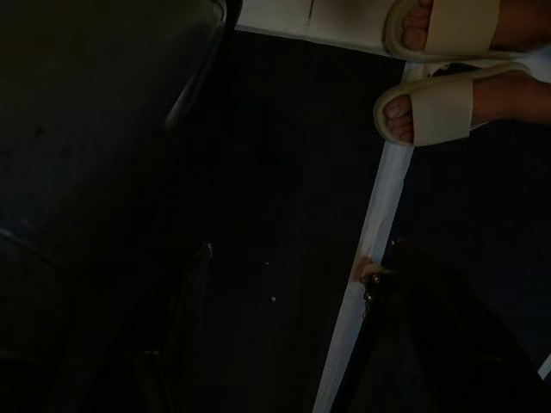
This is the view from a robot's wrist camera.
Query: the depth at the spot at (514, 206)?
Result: approximately 0.607 m
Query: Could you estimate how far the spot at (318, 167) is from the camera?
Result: approximately 0.612 m
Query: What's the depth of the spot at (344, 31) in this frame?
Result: approximately 0.560 m
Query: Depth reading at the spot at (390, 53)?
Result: approximately 0.565 m
